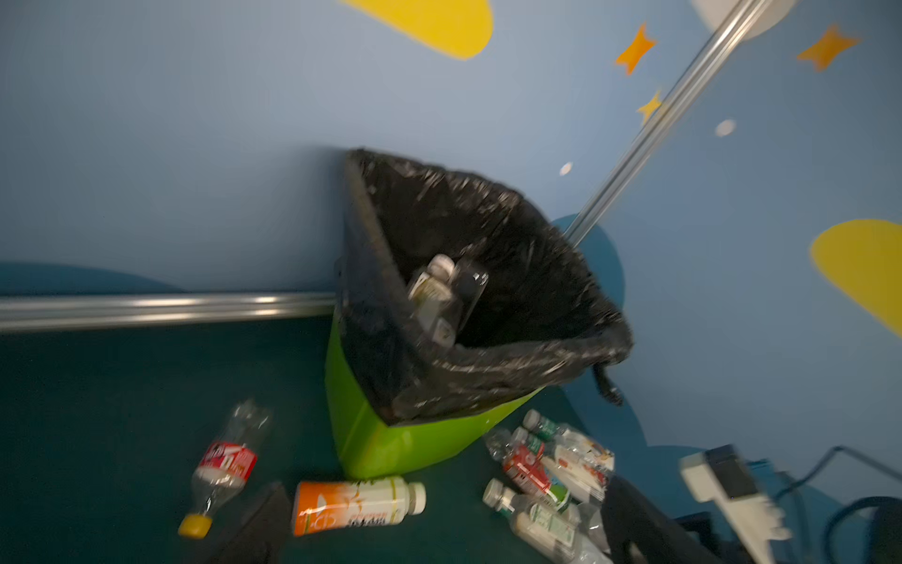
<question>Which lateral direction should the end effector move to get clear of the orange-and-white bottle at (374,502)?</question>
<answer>right</answer>
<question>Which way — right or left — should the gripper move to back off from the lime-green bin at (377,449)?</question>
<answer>right</answer>
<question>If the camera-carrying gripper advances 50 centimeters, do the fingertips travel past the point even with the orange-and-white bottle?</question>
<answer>yep</answer>
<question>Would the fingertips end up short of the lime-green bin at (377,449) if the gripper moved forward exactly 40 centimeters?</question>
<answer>nope</answer>
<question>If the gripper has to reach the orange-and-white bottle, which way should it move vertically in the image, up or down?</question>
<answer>down</answer>
